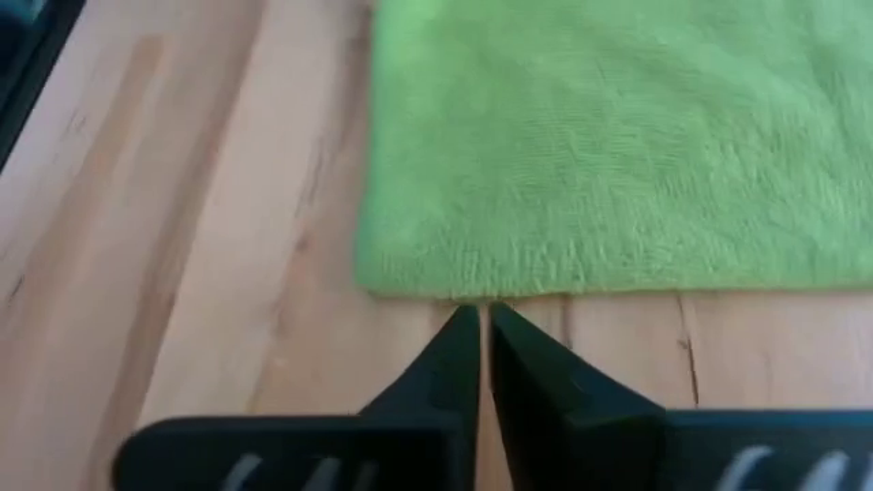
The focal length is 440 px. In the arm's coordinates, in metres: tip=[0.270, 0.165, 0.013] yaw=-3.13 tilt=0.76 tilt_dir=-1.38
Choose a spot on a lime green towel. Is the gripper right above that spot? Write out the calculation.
Lime green towel: pixel (622, 141)
Where the gripper would land: (488, 339)
Error right in the picture ≈ 0.047 m
Error up in the picture ≈ 0.063 m
Picture right, in the arm's axes = (cos(yaw), sin(yaw)) = (cos(-3.13), sin(-3.13)) = (-1.000, -0.012)
Picture up, in the arm's axes = (-sin(yaw), cos(yaw)) = (0.012, -1.000)
Move = error right * picture right + error up * picture up = 0.047 * (-1.000, -0.012) + 0.063 * (0.012, -1.000) = (-0.046, -0.064) m
New position = tip + move = (0.270, 0.165) + (-0.046, -0.064) = (0.224, 0.101) m
Distance to move = sqrt((-0.046)^2 + (-0.064)^2) = 0.079 m
Lined up (within 0.02 m)? 0.079 >= 0.02, so no
